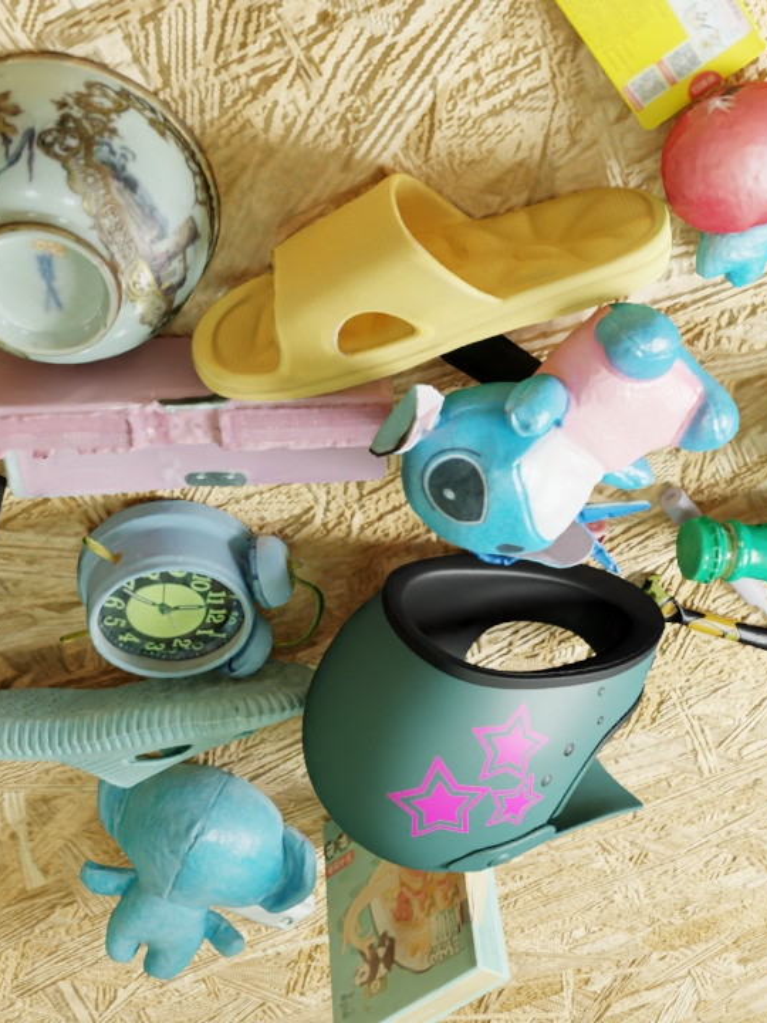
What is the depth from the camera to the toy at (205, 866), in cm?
100.8
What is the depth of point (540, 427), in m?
0.68
